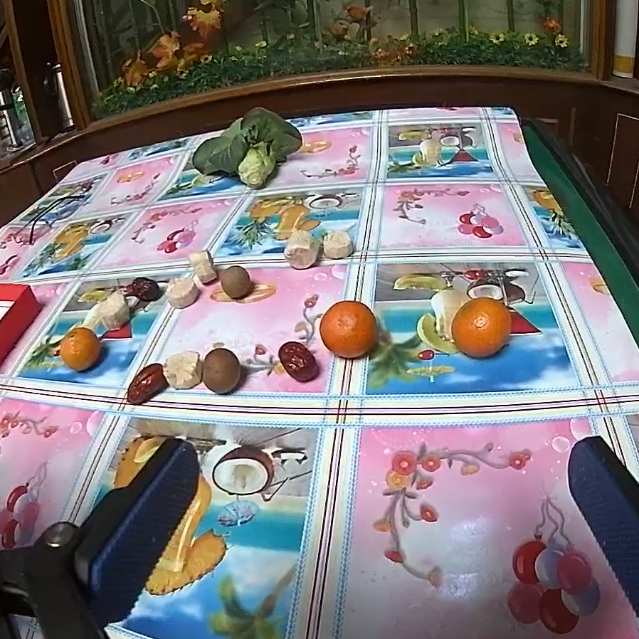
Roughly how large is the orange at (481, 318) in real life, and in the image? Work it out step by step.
Actual span ≈ 3.4 cm
Opposite edges: (481, 297), (481, 357)
Span in pixels = 357 − 297 = 60 px
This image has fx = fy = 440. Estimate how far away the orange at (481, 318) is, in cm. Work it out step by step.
Depth = focal length × actual span ÷ span in pixels = 440 × 3.4 ÷ 60 = 24.9 cm
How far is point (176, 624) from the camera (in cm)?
13.9
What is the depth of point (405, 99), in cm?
118.4
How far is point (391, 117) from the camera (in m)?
0.55
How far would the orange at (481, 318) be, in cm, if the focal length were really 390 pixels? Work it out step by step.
Depth = focal length × actual span ÷ span in pixels = 390 × 3.4 ÷ 60 = 22.1 cm
